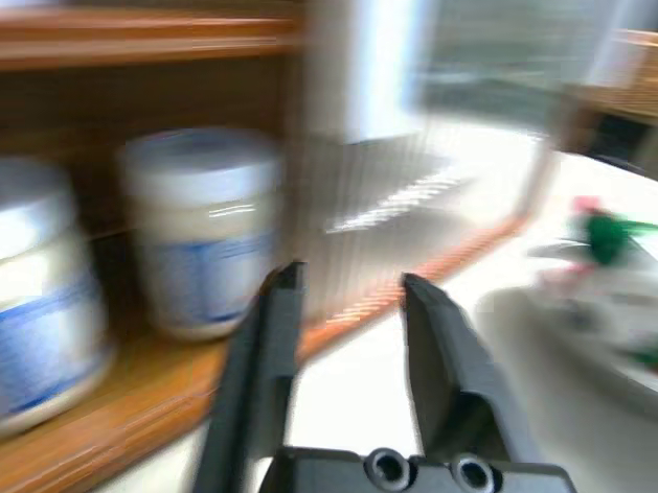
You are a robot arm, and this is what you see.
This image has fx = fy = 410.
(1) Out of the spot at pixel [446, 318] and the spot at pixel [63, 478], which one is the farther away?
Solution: the spot at pixel [63, 478]
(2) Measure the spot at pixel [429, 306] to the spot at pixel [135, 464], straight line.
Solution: 14.2 centimeters
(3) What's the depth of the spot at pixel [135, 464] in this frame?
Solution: 15.9 centimeters
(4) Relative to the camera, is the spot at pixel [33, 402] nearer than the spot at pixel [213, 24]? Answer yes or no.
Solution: no
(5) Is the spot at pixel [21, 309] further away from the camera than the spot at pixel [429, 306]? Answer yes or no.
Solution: yes
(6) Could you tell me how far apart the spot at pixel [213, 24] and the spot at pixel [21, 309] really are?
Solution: 11.5 centimeters
